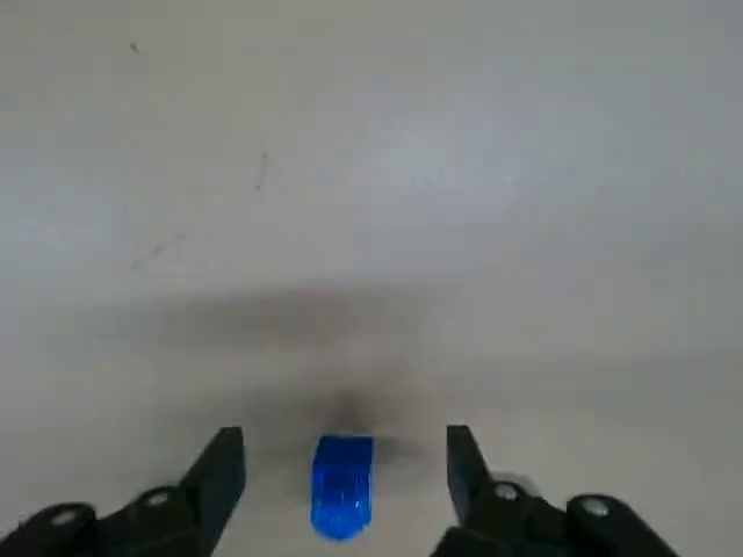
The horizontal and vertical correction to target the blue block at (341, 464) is 0.7 cm to the left and 4.4 cm down.
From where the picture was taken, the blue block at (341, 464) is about 22.2 cm away.
